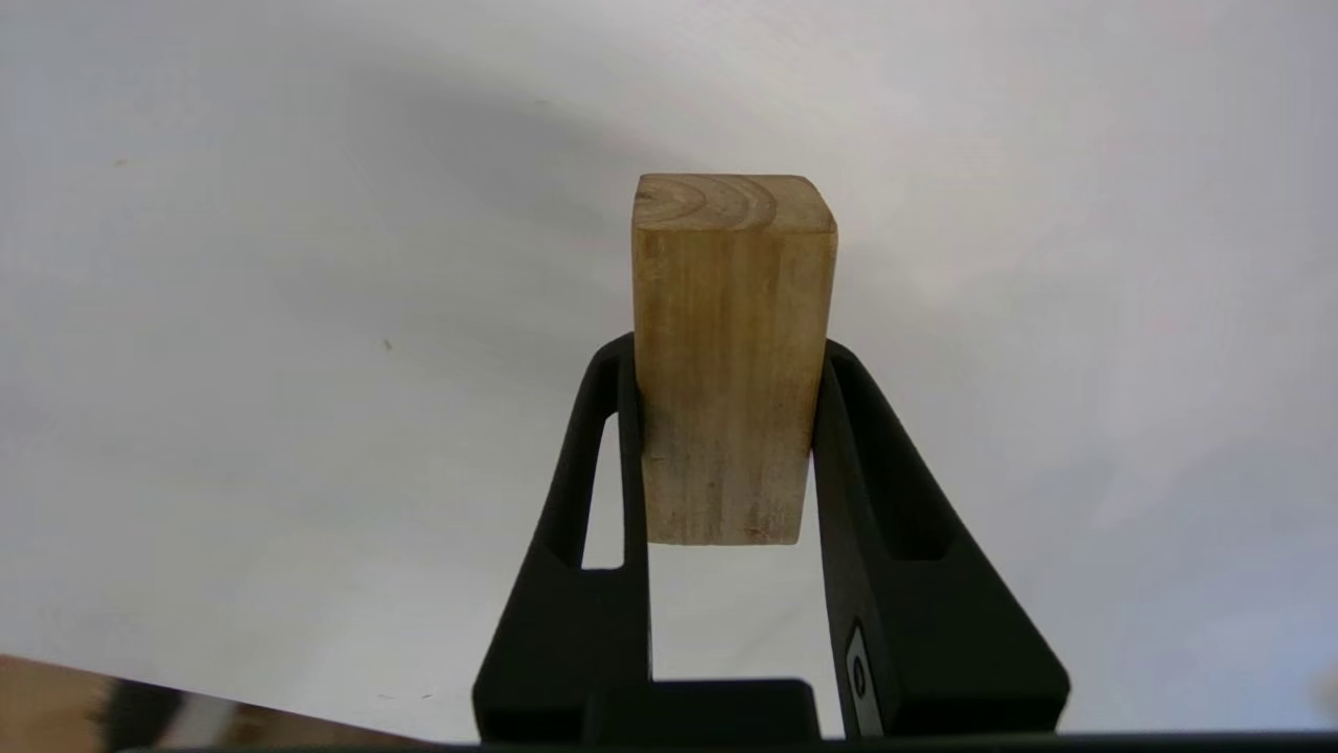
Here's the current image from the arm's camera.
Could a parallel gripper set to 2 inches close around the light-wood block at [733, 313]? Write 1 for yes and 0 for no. 1
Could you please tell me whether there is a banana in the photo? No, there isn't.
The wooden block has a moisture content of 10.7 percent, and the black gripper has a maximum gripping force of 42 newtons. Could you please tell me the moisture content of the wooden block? The wooden block has a moisture content of 10.7 percent.
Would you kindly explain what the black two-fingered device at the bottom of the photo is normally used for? It is normally used for gripping and holding objects.
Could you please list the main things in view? A wooden block, a black gripper and a pale surface.
